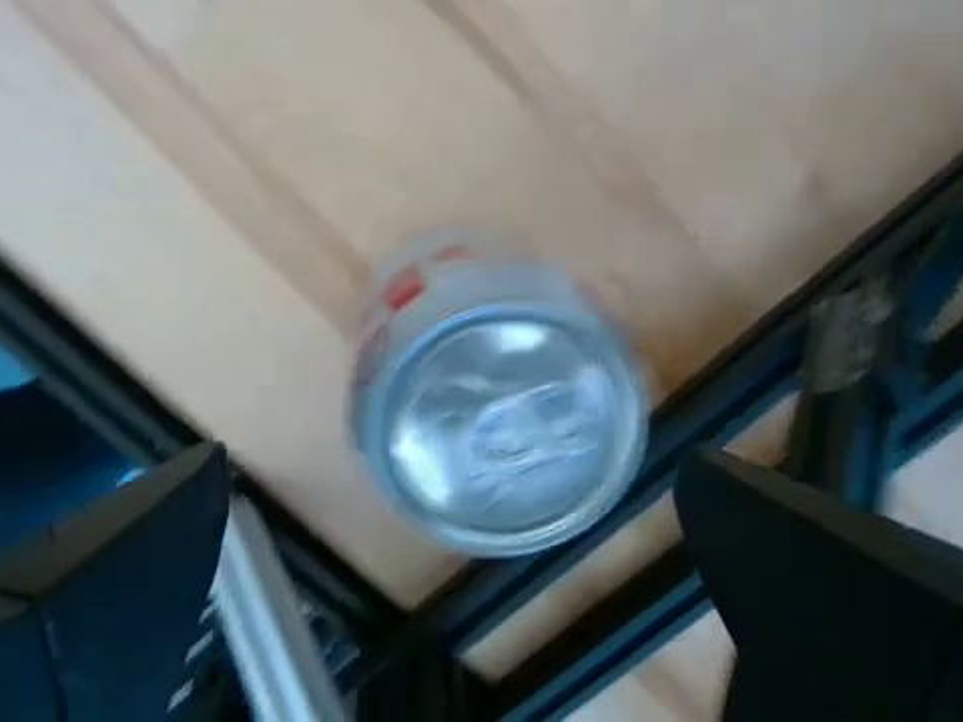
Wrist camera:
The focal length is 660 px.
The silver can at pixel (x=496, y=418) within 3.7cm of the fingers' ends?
Yep.
